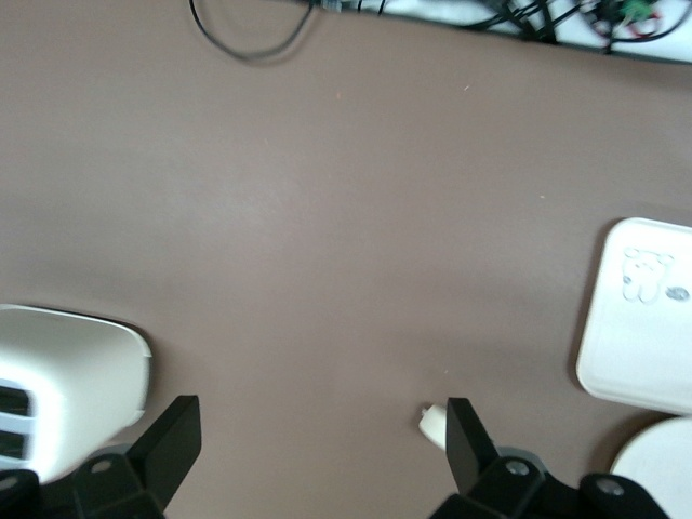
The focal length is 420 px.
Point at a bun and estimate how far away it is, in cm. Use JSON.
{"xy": [431, 425], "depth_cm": 52.5}
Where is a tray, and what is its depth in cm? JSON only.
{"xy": [641, 315], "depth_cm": 50.8}
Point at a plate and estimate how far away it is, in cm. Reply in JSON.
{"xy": [661, 470], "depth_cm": 51.6}
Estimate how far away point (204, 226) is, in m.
0.525
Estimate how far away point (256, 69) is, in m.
0.513
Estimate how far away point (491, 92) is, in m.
0.504
